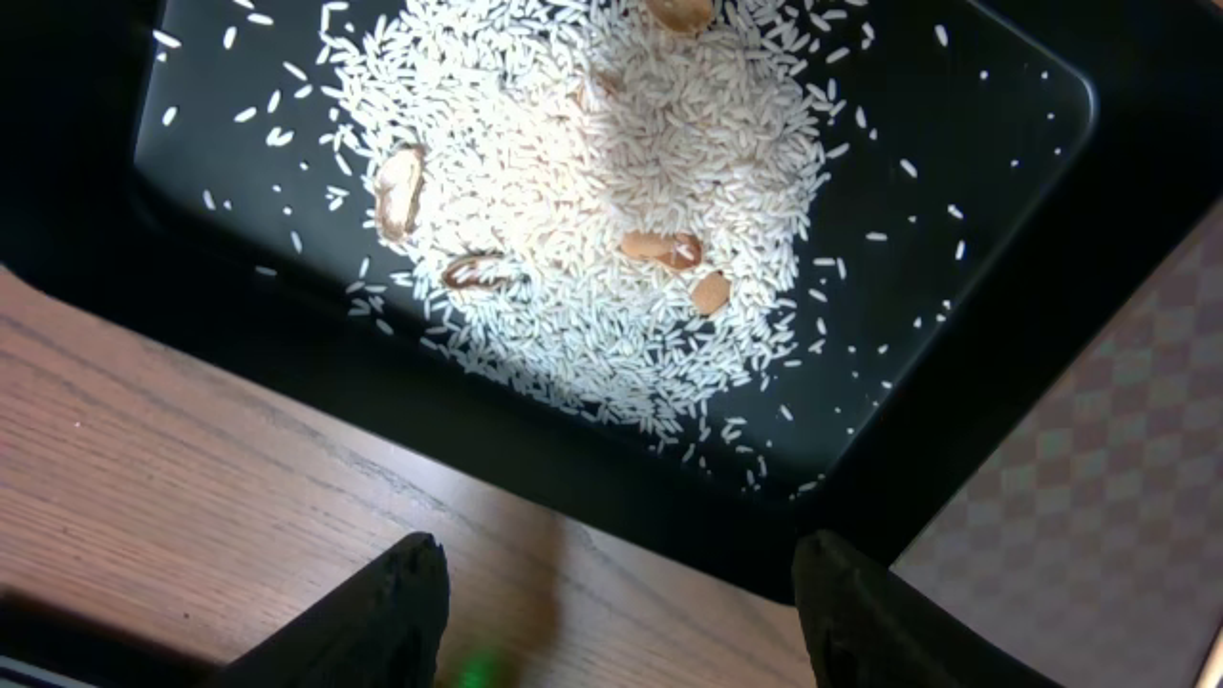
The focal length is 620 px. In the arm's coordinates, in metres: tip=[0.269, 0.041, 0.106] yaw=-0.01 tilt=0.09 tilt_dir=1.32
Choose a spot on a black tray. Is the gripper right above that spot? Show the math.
Black tray: pixel (1080, 216)
Spot straight below the gripper: (606, 321)
Error right in the image ≈ 0.137 m
Error up in the image ≈ 0.037 m
Image right, in the arm's axes = (cos(yaw), sin(yaw)) = (cos(-0.01), sin(-0.01)) = (1.000, -0.010)
Image up, in the arm's axes = (-sin(yaw), cos(yaw)) = (0.010, 1.000)
Move = error right * image right + error up * image up = 0.137 * (1.000, -0.010) + 0.037 * (0.010, 1.000) = (0.137, 0.036) m
Target = tip + move = (0.269, 0.041) + (0.137, 0.036) = (0.406, 0.077) m
Distance to move = sqrt(0.137^2 + 0.036^2) = 0.142 m
Lined up (within 0.02 m)? 0.142 >= 0.02, so no
